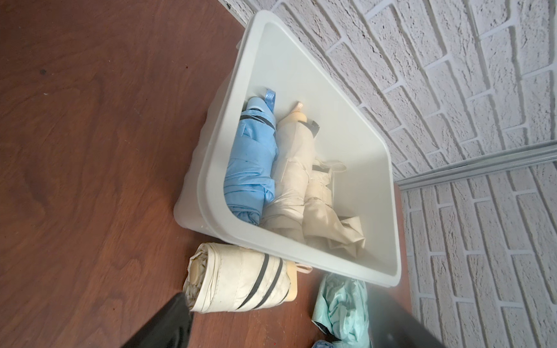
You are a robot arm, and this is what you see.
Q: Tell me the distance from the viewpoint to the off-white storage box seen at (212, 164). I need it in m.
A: 0.133 m
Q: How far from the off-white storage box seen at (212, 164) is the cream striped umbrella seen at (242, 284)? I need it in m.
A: 0.156 m
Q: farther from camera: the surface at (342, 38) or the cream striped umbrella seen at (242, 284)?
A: the surface at (342, 38)
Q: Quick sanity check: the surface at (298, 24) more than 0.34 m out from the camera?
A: yes
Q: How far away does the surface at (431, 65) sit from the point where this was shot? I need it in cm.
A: 46.2 cm
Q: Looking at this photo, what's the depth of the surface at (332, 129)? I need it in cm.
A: 34.4 cm
